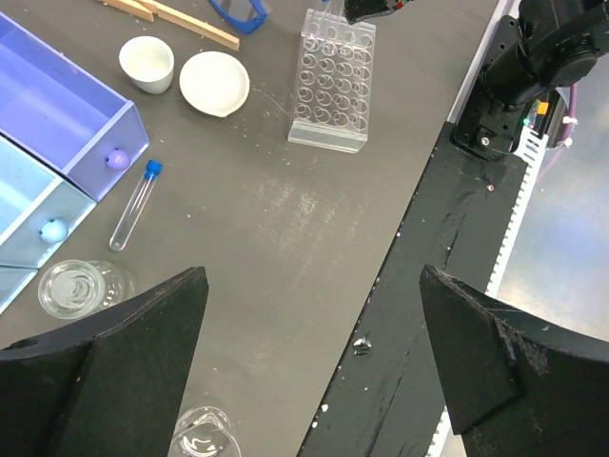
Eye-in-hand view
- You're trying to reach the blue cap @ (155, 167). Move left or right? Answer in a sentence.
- Measured against the claw, the blue cap @ (155, 167) lies left.
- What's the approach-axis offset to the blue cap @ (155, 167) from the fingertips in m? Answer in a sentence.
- The axial distance from the jaws to the blue cap @ (155, 167) is 0.18 metres.
